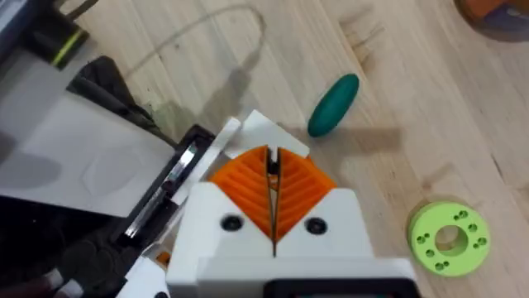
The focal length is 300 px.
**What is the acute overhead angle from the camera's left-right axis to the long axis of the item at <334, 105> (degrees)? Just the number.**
54

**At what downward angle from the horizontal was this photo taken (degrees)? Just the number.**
82

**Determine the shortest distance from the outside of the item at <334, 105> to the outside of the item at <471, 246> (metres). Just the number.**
0.142

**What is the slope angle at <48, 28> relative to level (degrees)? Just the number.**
51

